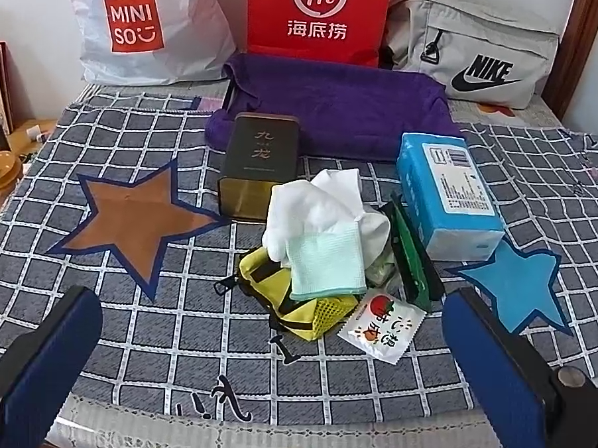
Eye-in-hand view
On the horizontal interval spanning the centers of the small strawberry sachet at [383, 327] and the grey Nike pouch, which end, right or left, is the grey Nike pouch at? right
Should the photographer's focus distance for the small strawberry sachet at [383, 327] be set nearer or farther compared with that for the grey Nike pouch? nearer
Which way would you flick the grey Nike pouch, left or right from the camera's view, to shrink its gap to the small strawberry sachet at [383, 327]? left
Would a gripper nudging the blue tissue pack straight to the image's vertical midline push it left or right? left
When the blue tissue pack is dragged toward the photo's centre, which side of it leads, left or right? left
